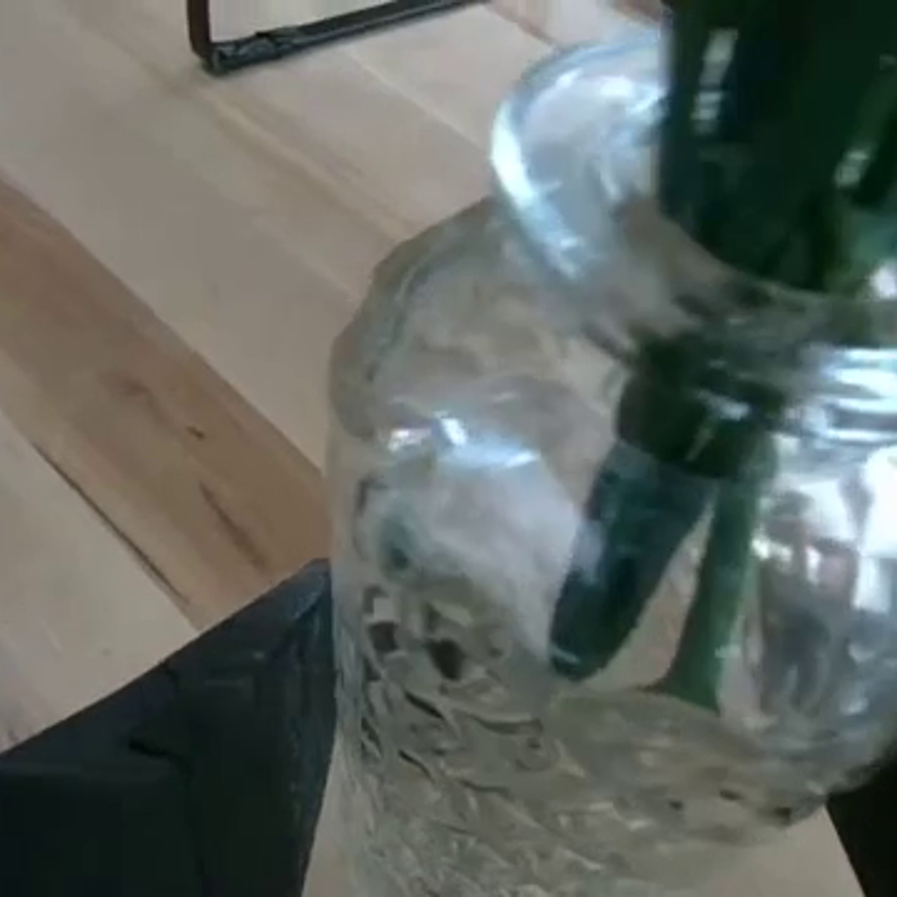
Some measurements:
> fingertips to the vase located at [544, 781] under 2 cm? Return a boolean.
False
